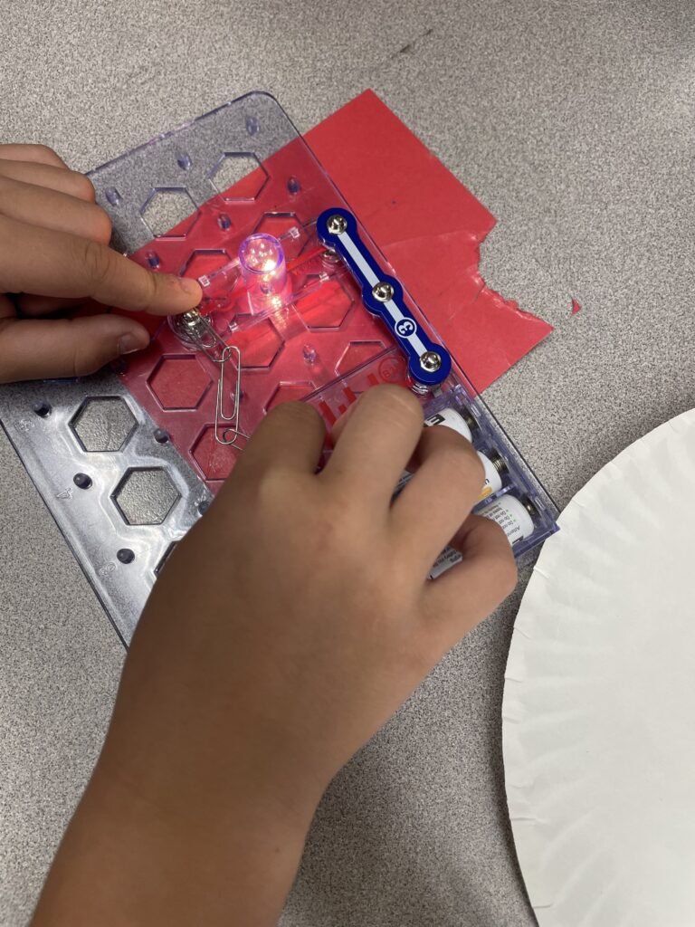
Estimate the physical length of the red construction paper at <332, 310> from the picture. In centimetres, please. A rough figure will do. -> I make the red construction paper at <332, 310> about 13 centimeters.
How far into the scene is the red construction paper at <332, 310>, counting from the camera? In centimetres, please. A rough figure will do. -> The camera is 31 centimeters from the red construction paper at <332, 310>.
